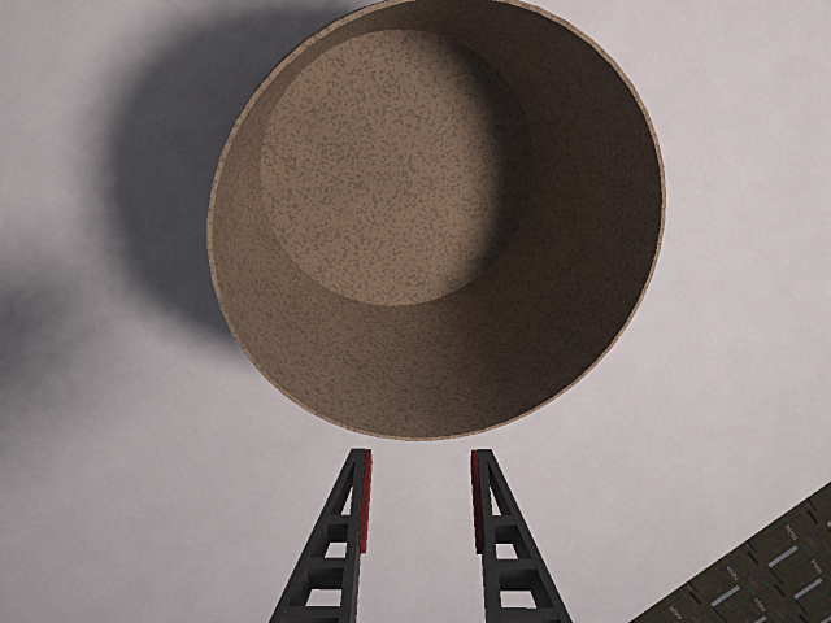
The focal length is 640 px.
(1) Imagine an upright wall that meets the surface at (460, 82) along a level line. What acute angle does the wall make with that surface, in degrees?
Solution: 90
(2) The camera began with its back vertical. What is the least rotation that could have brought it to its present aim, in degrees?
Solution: 63
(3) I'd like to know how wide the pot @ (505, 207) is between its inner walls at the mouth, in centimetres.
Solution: 14
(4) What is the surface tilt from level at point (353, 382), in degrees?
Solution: 87
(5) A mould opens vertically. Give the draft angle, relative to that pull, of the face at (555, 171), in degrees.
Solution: 12
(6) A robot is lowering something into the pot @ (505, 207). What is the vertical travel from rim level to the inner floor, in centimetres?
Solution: 9
